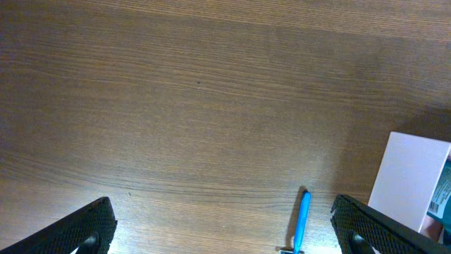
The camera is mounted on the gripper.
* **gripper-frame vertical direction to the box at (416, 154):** Down.
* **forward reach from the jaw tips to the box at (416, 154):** 16.5 centimetres.
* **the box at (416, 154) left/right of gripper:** Right.
